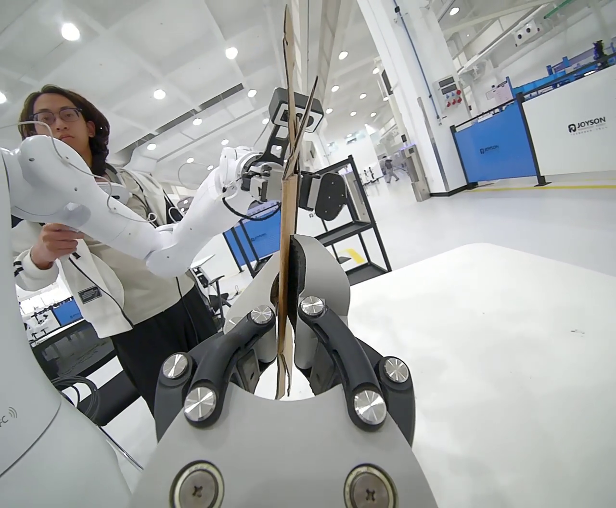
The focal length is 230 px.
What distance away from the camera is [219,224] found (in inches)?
18.52

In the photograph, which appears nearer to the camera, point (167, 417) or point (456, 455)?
point (167, 417)

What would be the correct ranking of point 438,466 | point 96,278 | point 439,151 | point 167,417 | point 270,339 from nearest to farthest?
point 167,417 → point 270,339 → point 438,466 → point 96,278 → point 439,151

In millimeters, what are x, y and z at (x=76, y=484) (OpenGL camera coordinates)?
(-251, -278, -234)

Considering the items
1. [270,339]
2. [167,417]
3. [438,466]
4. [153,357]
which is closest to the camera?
[167,417]

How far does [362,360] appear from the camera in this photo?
0.069m

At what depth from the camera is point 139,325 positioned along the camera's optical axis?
648 mm

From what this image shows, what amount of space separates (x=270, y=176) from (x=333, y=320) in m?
0.257

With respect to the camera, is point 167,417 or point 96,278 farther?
point 96,278

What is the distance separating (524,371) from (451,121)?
4442 mm

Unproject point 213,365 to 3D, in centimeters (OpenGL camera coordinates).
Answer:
(-2.4, -3.5, -6.8)

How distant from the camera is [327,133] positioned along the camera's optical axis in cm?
544.6

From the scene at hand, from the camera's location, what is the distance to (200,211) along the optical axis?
455 millimetres

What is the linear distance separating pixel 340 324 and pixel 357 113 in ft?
20.804

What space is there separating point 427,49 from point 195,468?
4812 mm

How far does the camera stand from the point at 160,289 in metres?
0.683

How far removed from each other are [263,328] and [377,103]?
6.563 m

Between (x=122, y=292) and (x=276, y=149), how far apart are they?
55.2cm

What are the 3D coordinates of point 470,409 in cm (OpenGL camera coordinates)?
(19.1, -17.6, -22.9)

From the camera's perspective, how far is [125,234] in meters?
0.471

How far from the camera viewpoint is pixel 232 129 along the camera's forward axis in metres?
5.516

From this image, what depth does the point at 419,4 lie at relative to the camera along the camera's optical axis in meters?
3.027

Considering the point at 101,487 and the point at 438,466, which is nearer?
the point at 438,466
